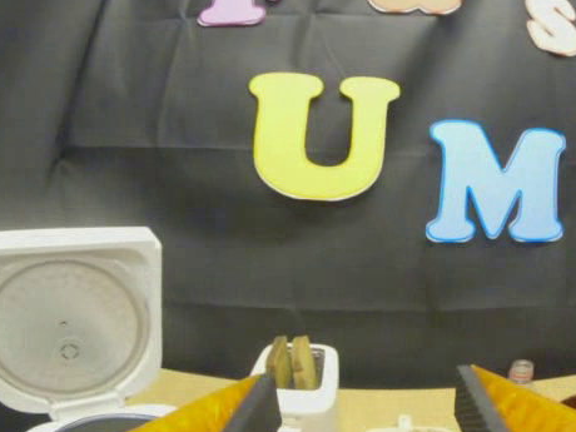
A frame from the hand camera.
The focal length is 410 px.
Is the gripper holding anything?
No, the gripper's jaws are open with nothing visible between them.

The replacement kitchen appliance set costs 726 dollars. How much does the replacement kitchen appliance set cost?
The set costs 726 dollars.

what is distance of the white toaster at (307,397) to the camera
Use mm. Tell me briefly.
The z-distance from the camera to the white toaster at (307,397) is 537mm.

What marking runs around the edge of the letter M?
A darker blue outline

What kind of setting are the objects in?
They are on a light tan surface in front of a black sheet decorated with colourful letters.

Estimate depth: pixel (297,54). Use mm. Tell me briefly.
The distance from the camera to pixel (297,54) is 944mm.

